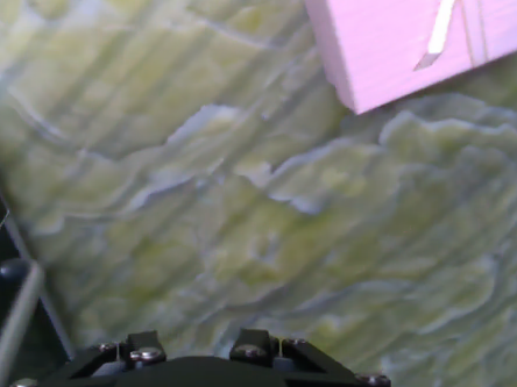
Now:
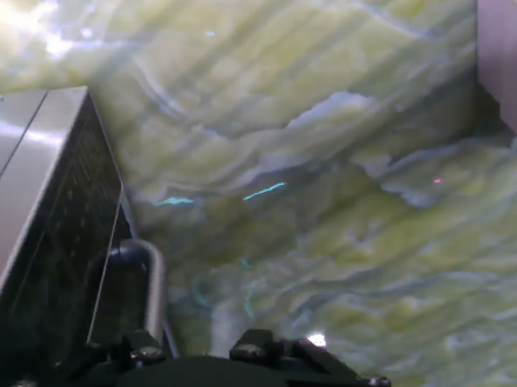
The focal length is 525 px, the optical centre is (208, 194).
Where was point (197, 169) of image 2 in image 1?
[88, 195]
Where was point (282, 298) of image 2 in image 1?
[201, 329]
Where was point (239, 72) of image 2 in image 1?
[110, 94]
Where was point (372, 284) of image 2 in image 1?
[287, 304]
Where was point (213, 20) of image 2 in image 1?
[77, 47]
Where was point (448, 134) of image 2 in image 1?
[317, 136]
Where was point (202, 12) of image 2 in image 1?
[65, 41]
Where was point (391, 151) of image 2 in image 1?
[269, 159]
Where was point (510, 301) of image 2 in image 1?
[431, 310]
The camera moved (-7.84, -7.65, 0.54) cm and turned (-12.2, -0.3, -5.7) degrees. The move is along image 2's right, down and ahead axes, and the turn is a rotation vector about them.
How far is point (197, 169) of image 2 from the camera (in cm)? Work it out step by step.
Match in image 1: (88, 195)
Lens distortion: small
Corrected for the turn = (88, 195) rotated by (12.2, 0.3, 5.7) degrees = (94, 70)
Disparity in x = 94 - 197 = -103 px
Pixels from centre = 94 - 208 = -114 px
Depth = (focal length · move right - pixels from centre · move ahead) / disparity = (525 · (-7.84) - (-114) · 0.54) / (-103) = (-4116 - (-61.56)) / (-103) = -4054.44 / (-103) = 39.4 cm
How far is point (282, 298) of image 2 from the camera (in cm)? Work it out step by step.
Match in image 1: (201, 329)
Lens distortion: small
Corrected for the turn = (201, 329) rotated by (12.2, 0.3, 5.7) degrees = (196, 213)
Disparity in x = 196 - 282 = -86 px
Pixels from centre = 196 - 208 = -12 px
Depth = (focal length · move right - pixels from centre · move ahead) / disparity = (525 · (-7.84) - (-12) · 0.54) / (-86) = (-4116 - (-6.48)) / (-86) = -4109.52 / (-86) = 47.8 cm
